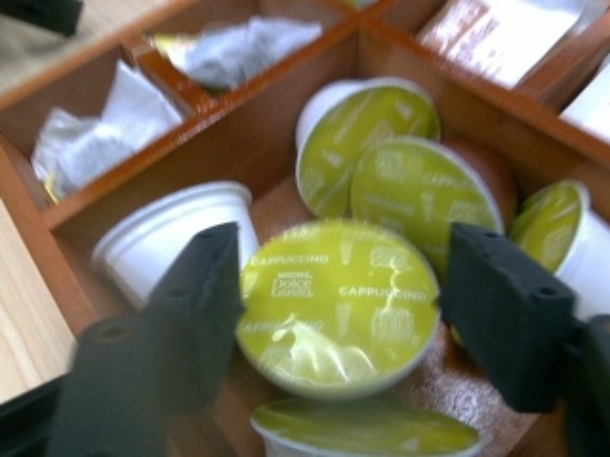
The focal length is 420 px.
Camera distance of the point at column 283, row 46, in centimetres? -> 15.6
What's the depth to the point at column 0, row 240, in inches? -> 7.1
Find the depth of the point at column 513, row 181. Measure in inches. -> 5.0
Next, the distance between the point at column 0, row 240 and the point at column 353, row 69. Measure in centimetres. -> 16.8
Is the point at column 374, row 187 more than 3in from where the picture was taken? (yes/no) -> Yes
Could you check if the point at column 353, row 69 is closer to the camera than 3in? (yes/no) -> No
